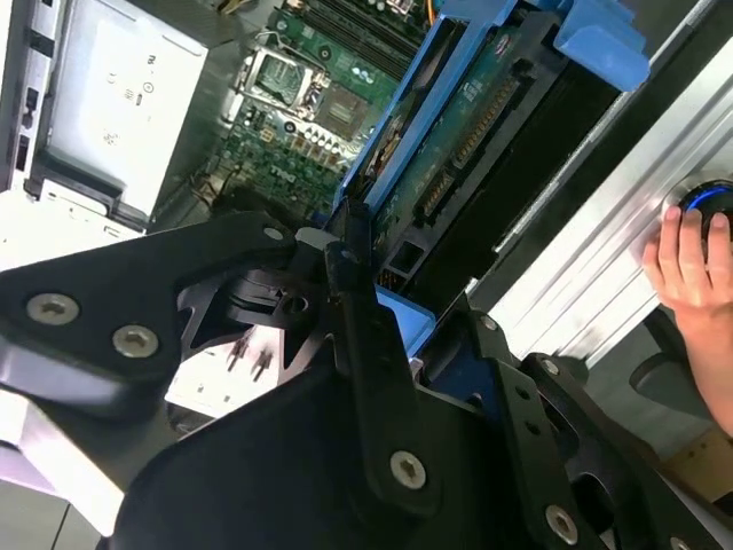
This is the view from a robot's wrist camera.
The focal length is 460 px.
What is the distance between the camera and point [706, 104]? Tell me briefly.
Roughly 43.4cm from the viewpoint.
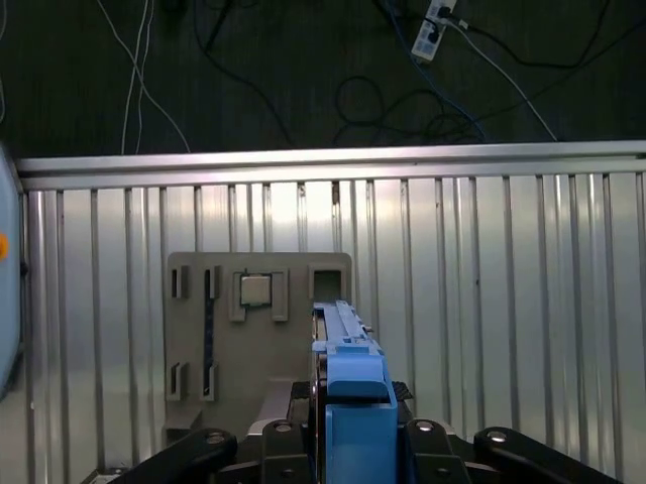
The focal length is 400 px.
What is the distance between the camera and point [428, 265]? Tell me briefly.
Roughly 46.5cm from the viewpoint.
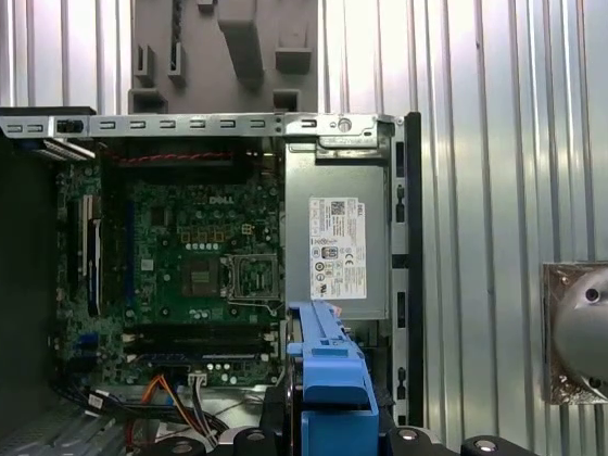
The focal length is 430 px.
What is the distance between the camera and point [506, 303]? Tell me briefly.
Roughly 49.3cm from the viewpoint.
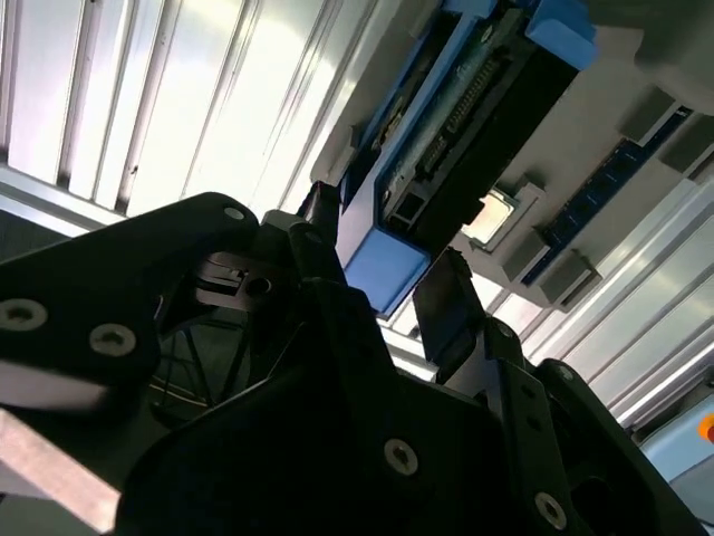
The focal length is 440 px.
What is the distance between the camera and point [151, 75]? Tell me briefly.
Roughly 26.4cm from the viewpoint.
